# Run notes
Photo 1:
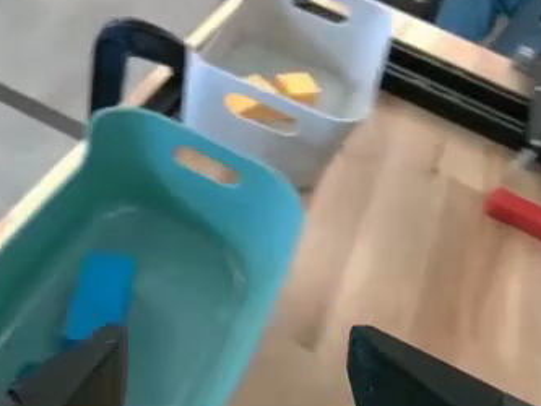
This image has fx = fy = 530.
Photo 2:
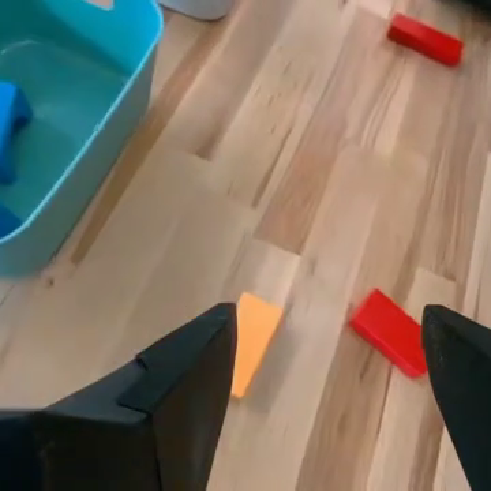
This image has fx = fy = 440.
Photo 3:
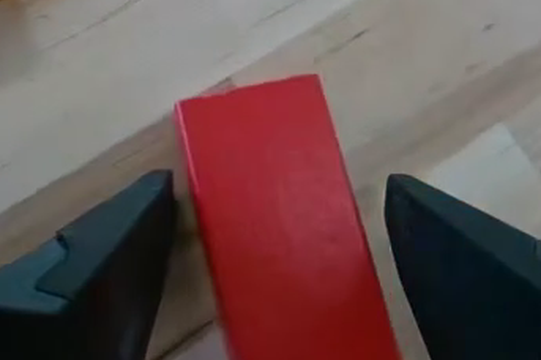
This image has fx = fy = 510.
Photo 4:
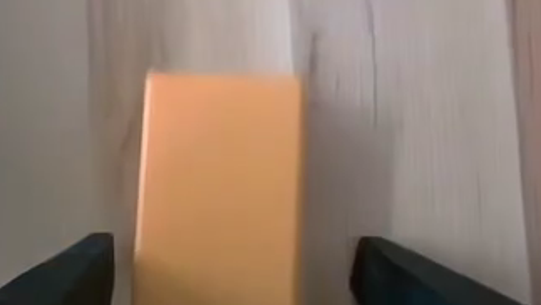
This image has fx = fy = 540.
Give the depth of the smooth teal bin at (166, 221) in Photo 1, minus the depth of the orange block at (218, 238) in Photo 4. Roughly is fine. 285 millimetres
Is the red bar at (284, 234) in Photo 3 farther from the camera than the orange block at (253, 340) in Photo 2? no
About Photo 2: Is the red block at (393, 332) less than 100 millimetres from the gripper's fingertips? no
